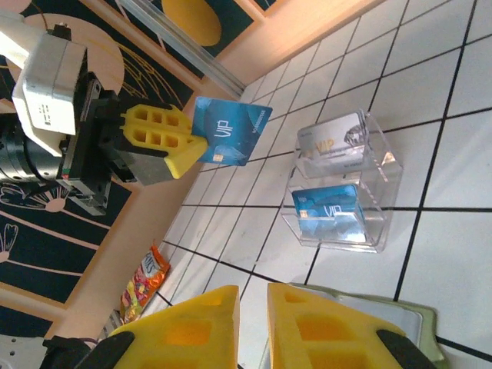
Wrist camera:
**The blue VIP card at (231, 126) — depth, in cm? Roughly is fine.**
Approximately 23 cm

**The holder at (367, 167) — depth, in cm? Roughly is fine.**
Approximately 29 cm

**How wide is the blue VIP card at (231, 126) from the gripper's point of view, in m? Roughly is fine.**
Approximately 0.05 m

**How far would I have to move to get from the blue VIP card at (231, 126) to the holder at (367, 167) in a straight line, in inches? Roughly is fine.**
Approximately 6 in

